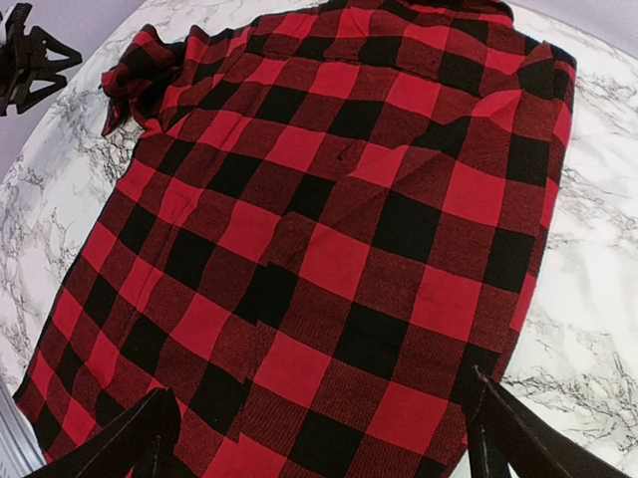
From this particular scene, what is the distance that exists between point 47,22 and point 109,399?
643 millimetres

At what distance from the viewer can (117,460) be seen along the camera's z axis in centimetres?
6.0

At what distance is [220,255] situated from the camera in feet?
0.843

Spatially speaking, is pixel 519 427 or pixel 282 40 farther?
pixel 282 40

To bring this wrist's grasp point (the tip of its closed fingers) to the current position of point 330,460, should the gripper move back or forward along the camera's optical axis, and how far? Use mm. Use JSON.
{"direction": "forward", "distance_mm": 88}

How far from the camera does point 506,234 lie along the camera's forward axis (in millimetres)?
199

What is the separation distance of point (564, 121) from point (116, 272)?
40.8 centimetres

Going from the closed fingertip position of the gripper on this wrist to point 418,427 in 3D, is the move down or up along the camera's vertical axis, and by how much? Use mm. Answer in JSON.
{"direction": "down", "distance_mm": 63}

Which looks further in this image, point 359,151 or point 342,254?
point 359,151

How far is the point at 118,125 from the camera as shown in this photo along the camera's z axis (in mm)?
365

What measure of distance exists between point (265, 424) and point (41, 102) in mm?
639

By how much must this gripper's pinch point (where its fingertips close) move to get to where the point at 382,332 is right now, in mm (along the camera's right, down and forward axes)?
(43, 7, 109)

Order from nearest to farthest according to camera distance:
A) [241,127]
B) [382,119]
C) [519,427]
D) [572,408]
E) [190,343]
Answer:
[519,427] < [572,408] < [190,343] < [382,119] < [241,127]

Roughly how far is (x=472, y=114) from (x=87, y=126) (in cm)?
46.3

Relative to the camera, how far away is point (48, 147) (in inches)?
16.11

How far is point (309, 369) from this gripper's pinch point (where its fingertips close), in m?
0.115

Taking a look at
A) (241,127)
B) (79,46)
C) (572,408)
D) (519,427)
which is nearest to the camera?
(519,427)

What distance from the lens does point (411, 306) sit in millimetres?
203

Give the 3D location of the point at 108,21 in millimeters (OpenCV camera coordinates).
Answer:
(-411, -437, 518)

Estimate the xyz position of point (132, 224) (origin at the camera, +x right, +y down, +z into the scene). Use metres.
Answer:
(-0.169, -0.011, 0.295)

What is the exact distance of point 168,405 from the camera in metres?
0.090

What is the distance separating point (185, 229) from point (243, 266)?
0.066m

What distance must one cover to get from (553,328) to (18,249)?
583 mm

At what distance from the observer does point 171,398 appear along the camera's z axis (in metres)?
0.093

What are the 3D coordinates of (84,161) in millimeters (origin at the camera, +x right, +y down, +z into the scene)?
(-285, -94, 361)

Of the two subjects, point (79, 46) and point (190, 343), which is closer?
point (190, 343)

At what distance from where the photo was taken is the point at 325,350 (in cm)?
20.7
